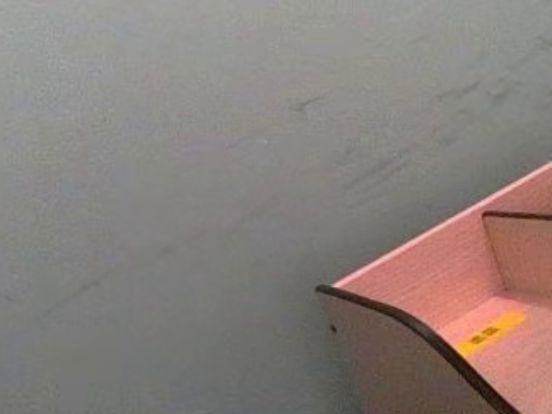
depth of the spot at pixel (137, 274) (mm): 426
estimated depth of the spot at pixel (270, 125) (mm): 453
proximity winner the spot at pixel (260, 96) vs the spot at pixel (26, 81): spot at pixel (26, 81)
